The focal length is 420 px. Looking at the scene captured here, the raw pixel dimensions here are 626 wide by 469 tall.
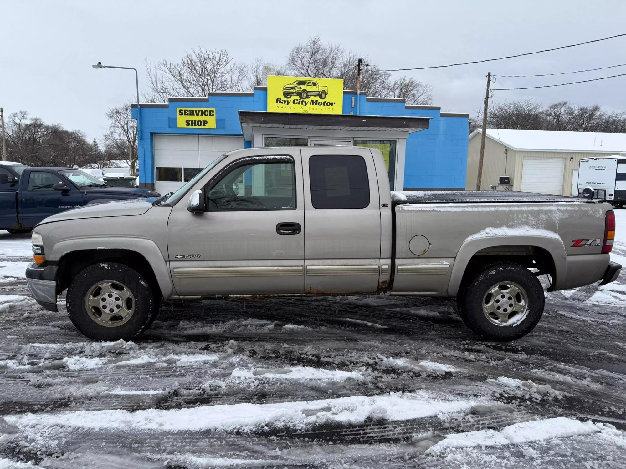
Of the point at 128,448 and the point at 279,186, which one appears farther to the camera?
the point at 279,186

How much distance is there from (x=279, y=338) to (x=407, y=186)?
15778mm

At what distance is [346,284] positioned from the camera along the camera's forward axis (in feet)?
13.5

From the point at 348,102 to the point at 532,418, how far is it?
16.9 m

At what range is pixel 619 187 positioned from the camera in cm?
2269

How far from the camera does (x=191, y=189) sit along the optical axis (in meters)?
4.03

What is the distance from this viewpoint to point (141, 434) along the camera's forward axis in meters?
2.72

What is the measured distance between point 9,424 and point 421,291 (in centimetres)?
350

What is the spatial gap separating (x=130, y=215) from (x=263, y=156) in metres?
1.40

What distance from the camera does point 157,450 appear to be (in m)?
2.57

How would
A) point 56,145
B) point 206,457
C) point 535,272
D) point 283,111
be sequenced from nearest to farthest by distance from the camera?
point 206,457, point 535,272, point 283,111, point 56,145

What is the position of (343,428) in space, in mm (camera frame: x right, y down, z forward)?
(205, 1304, 2801)

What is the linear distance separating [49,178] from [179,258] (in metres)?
7.94

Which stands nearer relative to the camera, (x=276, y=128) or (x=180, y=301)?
(x=180, y=301)

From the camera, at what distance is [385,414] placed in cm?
295

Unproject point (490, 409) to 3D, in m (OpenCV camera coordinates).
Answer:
(1.29, 1.28, 3.04)

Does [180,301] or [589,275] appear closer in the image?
[589,275]

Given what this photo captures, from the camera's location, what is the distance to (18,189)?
9.73 meters

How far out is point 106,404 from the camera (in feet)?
10.0

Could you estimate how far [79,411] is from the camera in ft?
9.71

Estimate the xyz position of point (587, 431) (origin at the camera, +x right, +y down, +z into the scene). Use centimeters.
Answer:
(184, 132, 279)

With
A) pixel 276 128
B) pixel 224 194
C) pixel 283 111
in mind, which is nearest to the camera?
pixel 224 194

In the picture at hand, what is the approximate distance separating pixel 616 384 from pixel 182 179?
18.3m
